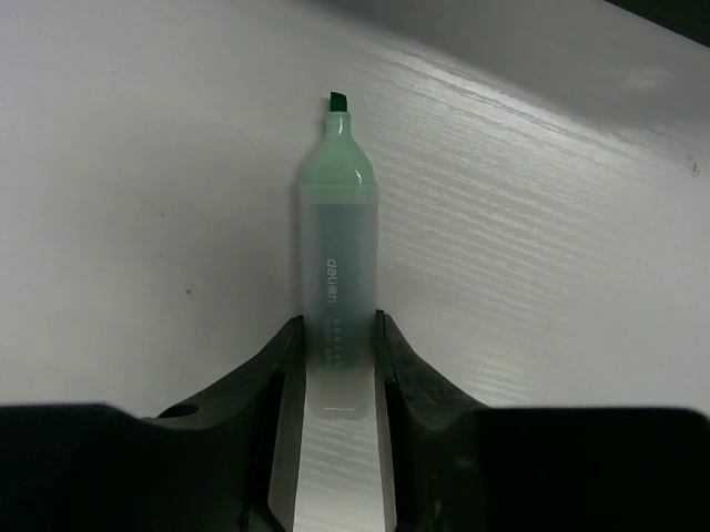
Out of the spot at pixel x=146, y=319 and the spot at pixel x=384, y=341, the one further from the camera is the spot at pixel x=146, y=319.
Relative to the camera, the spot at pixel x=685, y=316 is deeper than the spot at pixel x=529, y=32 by 1 in.
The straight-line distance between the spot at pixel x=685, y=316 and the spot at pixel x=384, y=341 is 4 in.
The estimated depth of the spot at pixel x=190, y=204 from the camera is 6 in.
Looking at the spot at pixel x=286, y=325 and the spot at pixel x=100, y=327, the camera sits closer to the spot at pixel x=286, y=325.
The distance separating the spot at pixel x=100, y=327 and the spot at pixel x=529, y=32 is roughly 7 in.
